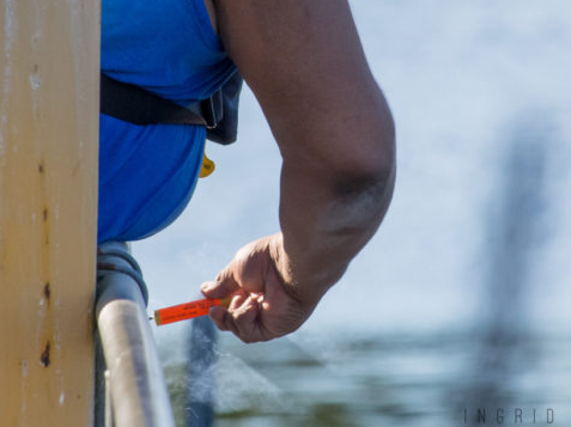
<question>Next: overall length of the orange firecracker @ 187,310. Roughly is fine.</question>
<answer>about 0.1 m</answer>
<question>From the camera, how far is the orange firecracker @ 187,310? Roughly is fine.</question>
<answer>about 1.8 m</answer>
<question>is the orange firecracker @ 187,310 over 0.042 m wide
Answer yes or no.</question>
<answer>no</answer>
